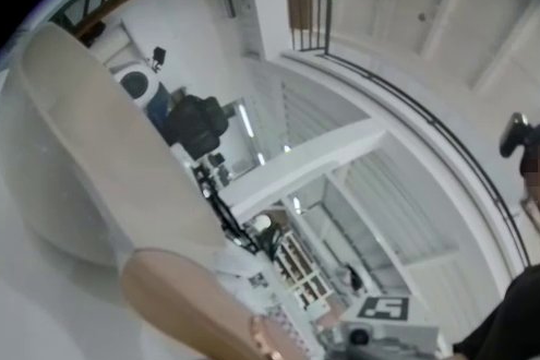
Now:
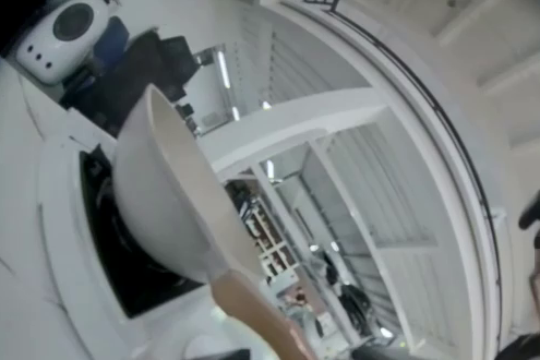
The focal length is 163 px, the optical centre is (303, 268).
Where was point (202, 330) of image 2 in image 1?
[248, 295]
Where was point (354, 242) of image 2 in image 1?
[374, 254]
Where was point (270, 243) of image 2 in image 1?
[300, 275]
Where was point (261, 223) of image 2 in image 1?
[291, 255]
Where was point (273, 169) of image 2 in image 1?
[298, 203]
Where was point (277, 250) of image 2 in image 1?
[308, 281]
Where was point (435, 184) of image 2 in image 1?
[443, 191]
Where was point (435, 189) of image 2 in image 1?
[444, 195]
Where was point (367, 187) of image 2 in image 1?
[385, 208]
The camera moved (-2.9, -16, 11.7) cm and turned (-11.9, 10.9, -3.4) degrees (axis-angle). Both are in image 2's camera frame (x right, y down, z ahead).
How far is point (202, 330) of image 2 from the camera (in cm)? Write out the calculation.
Match in image 1: (248, 295)
Lens distortion: too large to triangulate
Depth by eye ≈ 31.0 cm
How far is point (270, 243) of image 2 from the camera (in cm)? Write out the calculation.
Match in image 1: (300, 275)
Lens distortion: small
Without the rotation = (300, 275) rotated by (11.9, -10.9, 3.4) degrees = (269, 239)
Shift in y = 239 − 243 = -4 px, too small to triangulate
Depth by eye ≈ 545.4 cm
